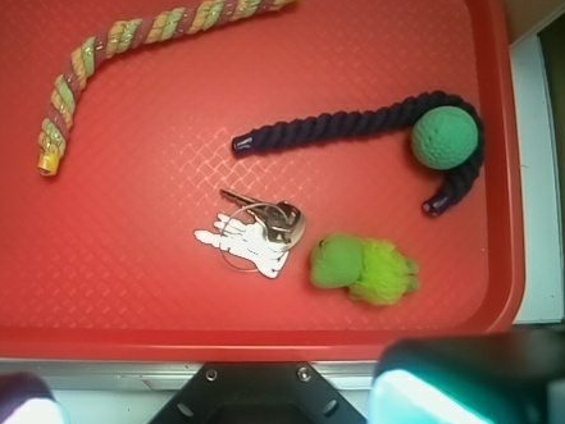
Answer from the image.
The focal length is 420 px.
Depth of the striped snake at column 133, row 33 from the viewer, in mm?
276 mm
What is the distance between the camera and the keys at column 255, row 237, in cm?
28.0 cm
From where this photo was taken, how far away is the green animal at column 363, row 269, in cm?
26.4 cm
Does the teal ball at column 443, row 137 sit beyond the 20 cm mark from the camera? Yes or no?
yes
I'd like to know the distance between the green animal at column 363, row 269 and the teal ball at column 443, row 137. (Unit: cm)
9.5 cm
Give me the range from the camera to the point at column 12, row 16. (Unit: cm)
28.4 cm
